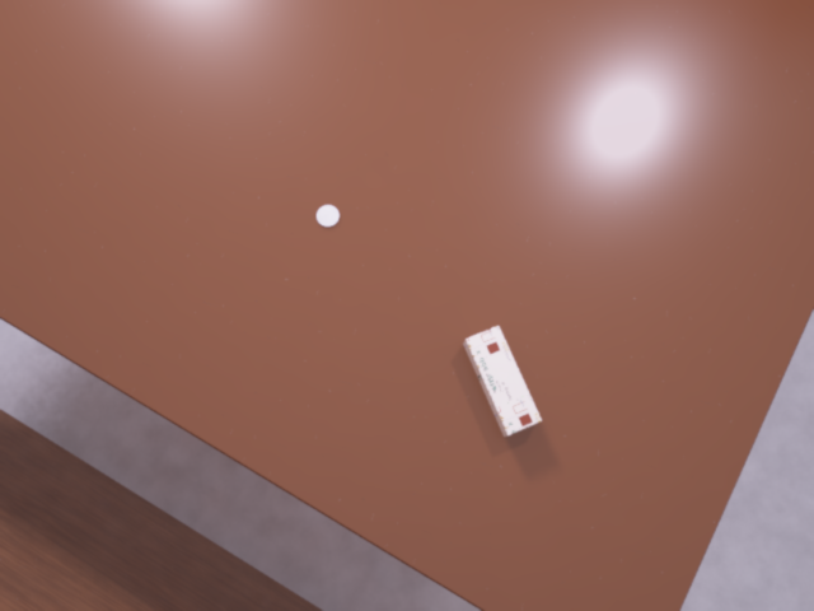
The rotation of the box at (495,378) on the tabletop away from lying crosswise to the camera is 67 degrees.
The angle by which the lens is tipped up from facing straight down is 13 degrees.
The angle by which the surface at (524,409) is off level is 0 degrees.
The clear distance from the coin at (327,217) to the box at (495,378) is 7 in.
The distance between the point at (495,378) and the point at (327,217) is 10 in.
